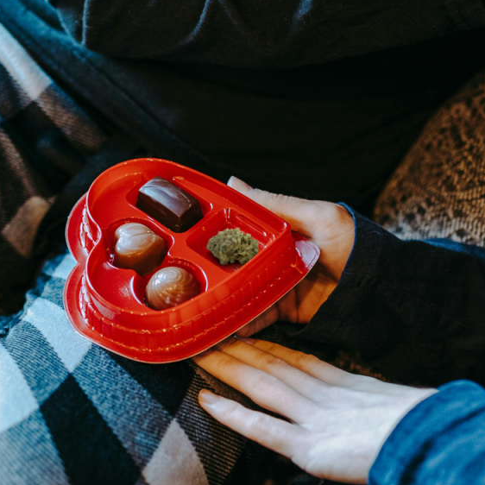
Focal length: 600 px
the red heart-shaped box how wide
(in cm) Digits only.
12.9

Set the gripper width for the chocolate candy at (169,204): how wide is it? (in cm) Digits only.
2.1

What is the depth value of the shell-shaped chocolate at (171,287)? (in cm) Digits only.
29.2

Set the gripper width for the shell-shaped chocolate at (171,287): how wide is it? (in cm) Digits only.
2.6

